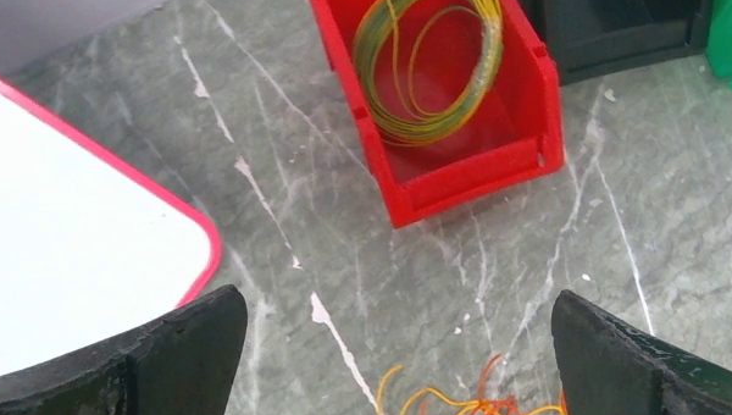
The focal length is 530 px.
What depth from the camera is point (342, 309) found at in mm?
349

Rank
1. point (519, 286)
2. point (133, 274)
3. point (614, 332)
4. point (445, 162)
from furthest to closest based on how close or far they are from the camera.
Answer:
point (445, 162) > point (519, 286) > point (133, 274) > point (614, 332)

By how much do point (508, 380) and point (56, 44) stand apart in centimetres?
42.1

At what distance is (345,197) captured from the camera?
0.375 meters

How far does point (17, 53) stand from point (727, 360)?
1.813 ft

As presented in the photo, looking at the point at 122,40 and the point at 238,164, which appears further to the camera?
the point at 122,40

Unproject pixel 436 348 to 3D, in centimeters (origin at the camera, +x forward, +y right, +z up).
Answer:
(33.4, 4.6, -9.1)

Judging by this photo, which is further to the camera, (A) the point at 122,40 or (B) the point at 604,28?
(A) the point at 122,40

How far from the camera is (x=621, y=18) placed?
1.301 ft

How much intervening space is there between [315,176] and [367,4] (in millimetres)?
128

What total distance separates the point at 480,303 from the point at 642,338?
0.246 metres

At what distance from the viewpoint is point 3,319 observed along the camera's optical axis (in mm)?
287

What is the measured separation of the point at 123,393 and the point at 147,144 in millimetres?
345

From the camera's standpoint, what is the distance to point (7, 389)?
8.0cm

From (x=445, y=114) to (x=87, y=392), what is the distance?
291mm

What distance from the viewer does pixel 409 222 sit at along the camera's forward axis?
0.336 metres

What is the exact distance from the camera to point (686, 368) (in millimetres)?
82

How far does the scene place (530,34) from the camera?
31.3 centimetres

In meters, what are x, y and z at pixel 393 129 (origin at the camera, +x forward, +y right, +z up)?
(0.364, 0.020, 0.053)

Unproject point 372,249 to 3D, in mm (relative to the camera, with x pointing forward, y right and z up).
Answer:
(361, 6, -29)

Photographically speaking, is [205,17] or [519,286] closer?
[519,286]

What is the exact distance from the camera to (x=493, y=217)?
14.12 inches

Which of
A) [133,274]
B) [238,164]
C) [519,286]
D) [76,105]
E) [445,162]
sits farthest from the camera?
[76,105]
